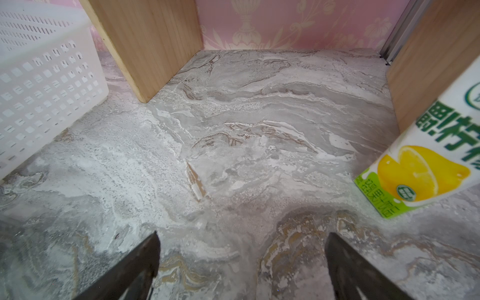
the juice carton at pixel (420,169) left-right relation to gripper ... right
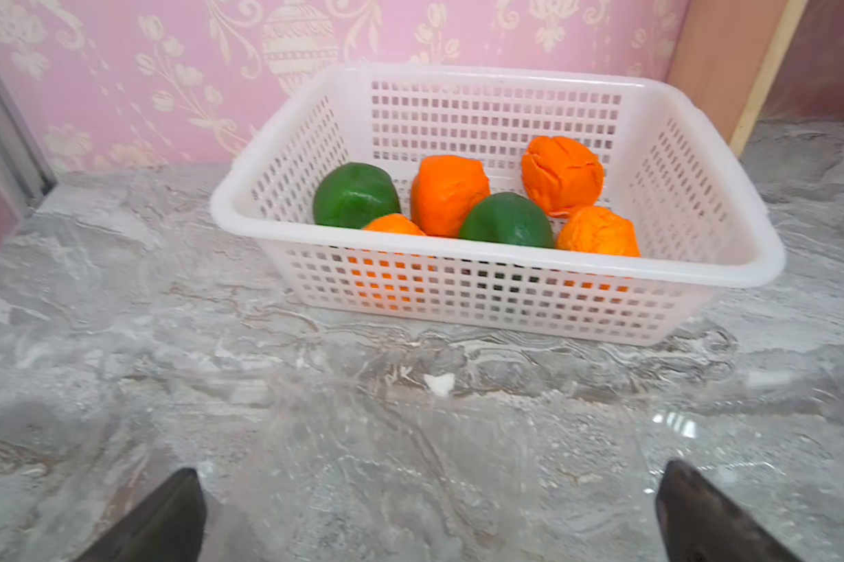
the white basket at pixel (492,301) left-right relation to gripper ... right
